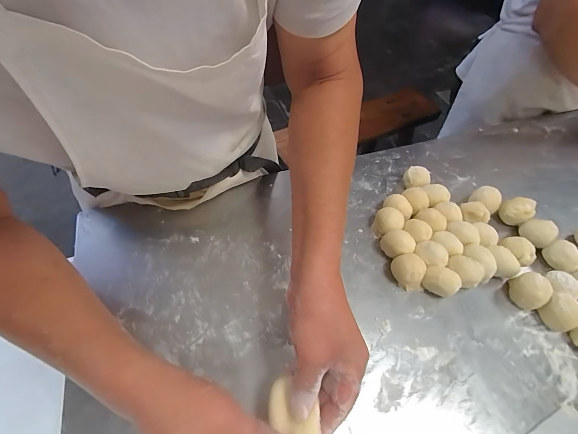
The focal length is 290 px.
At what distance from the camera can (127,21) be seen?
170 millimetres

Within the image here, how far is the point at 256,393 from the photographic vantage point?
0.312 metres

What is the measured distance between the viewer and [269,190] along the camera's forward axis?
0.488 meters

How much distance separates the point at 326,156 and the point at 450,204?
25.8cm

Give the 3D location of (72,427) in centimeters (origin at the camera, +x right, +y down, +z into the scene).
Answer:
(-21.3, 20.7, 28.6)

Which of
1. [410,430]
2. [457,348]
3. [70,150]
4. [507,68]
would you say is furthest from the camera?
[507,68]

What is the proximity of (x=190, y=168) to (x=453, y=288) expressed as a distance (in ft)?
1.148

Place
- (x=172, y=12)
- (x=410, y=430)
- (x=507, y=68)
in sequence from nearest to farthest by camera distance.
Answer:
(x=172, y=12) → (x=410, y=430) → (x=507, y=68)

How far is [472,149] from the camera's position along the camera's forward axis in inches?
23.61

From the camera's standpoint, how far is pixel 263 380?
321mm

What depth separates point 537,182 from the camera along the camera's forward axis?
1.796 ft

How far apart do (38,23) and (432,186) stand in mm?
489

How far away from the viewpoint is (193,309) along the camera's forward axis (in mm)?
364

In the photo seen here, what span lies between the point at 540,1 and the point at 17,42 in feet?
2.447

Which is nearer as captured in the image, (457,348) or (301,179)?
(301,179)

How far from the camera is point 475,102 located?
0.717 metres

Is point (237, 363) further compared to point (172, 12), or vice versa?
point (237, 363)

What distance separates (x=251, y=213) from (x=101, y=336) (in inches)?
10.35

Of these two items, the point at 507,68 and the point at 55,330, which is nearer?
the point at 55,330

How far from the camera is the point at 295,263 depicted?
28.4 cm

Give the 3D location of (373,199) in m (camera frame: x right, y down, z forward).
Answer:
(0.142, -0.030, 0.491)

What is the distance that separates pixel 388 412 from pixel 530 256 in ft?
0.949

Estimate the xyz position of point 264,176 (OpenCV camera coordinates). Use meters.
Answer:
(-0.042, -0.069, 0.503)
